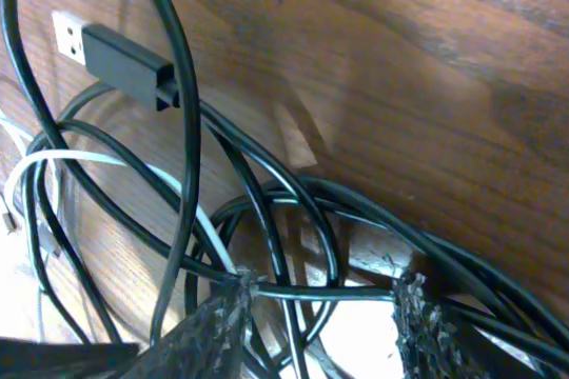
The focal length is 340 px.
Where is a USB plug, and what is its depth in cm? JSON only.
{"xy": [113, 53], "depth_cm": 12.2}
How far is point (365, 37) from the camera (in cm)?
9.1
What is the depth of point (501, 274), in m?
0.085
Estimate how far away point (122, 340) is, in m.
0.192
